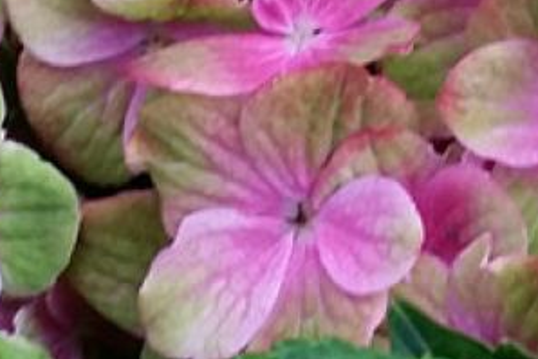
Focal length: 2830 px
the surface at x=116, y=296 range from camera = 36.9 cm
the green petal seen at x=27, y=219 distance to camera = 36.9 cm
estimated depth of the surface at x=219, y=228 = 35.9 cm
